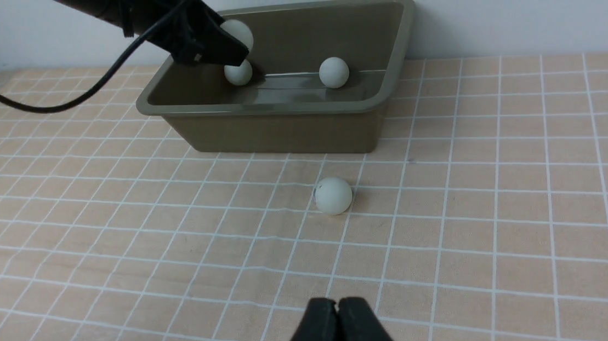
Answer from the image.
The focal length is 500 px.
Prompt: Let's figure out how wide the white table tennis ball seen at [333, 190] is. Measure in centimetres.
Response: About 4 centimetres

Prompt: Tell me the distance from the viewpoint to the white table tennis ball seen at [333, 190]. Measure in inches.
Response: About 20 inches

